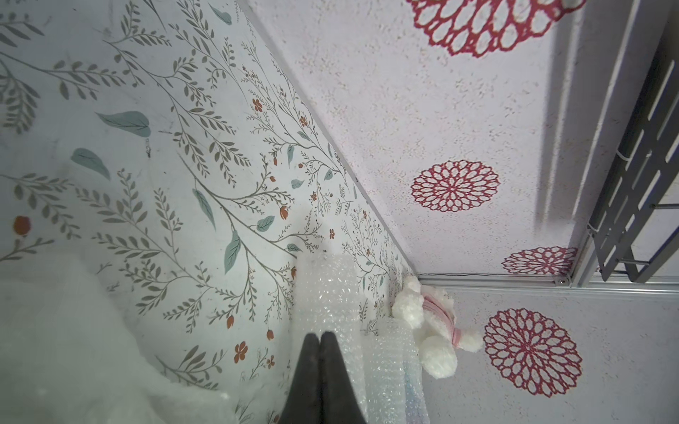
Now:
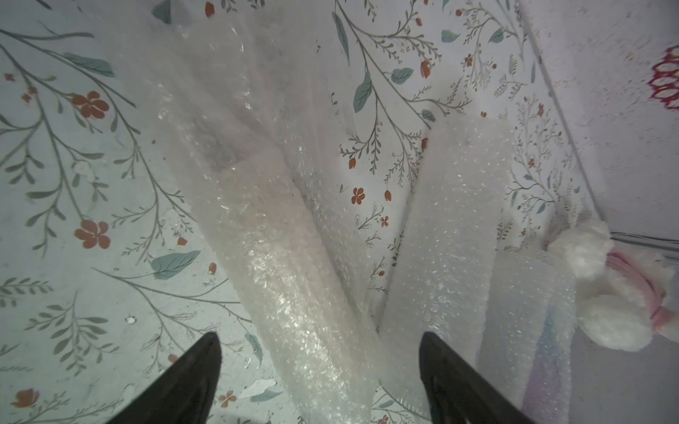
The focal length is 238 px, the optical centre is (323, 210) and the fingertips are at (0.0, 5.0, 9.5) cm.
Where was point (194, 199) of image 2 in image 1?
out of view
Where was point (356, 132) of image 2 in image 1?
[230, 289]
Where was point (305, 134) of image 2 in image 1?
[172, 317]
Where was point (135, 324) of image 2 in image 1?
out of view
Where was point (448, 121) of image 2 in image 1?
[308, 246]
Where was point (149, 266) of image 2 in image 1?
out of view
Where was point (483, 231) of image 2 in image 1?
[352, 340]
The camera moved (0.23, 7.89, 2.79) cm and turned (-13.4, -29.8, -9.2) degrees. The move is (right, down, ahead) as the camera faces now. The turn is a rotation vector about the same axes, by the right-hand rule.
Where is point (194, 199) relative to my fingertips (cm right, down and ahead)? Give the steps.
Same point in image 1: out of view, so can't triangulate
Depth by eye ~ 16.8 cm
Right of the camera = (x - centre x) * depth / focal length = (194 - 323) * 16.8 / 238 = -9.1 cm
Down from the camera = (y - centre y) * depth / focal length = (199 - 210) * 16.8 / 238 = -0.8 cm
Offset = (right, down, depth) - fingertips = (-9.1, -0.8, 16.8) - (0.0, 5.0, 9.5) = (-9.1, -5.8, 7.3) cm
Between the fingers? no
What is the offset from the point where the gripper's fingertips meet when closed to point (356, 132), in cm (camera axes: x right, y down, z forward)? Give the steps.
Same point in image 1: (230, 289)
Lens distortion: small, but non-square pixels can throw off triangulation
Depth by eye ~ 22.8 cm
Right of the camera ~ 3.2 cm
Down from the camera ~ -7.0 cm
Offset = (right, down, depth) - fingertips = (3.2, -7.0, 22.8) - (0.0, 5.0, 9.5) = (3.2, -12.0, 13.3) cm
Between the fingers? no
